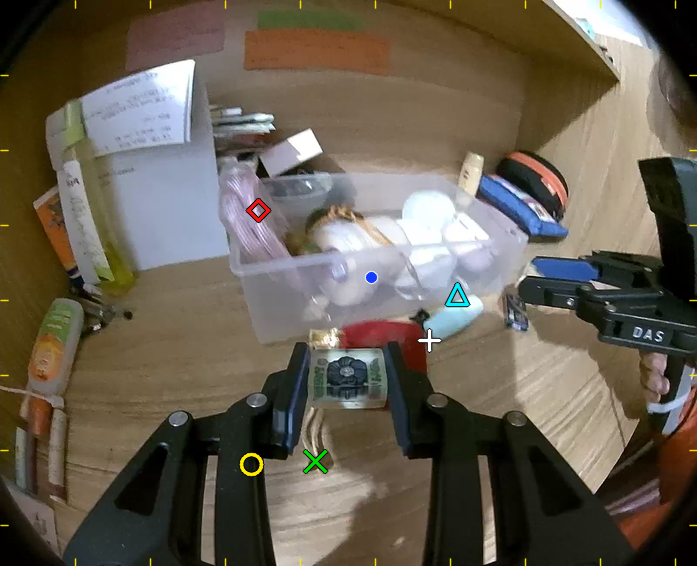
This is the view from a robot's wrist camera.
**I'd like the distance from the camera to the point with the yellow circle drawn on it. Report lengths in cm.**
~4.8 cm

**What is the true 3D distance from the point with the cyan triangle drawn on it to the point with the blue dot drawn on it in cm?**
~11.1 cm

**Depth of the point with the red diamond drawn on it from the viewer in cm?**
~15.9 cm

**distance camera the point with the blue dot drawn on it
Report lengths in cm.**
~18.5 cm

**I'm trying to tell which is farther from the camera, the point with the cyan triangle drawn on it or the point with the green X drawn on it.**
The point with the cyan triangle drawn on it

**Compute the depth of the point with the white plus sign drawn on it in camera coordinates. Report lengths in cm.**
~21.8 cm

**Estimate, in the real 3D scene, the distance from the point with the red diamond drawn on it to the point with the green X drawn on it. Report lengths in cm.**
~16.2 cm

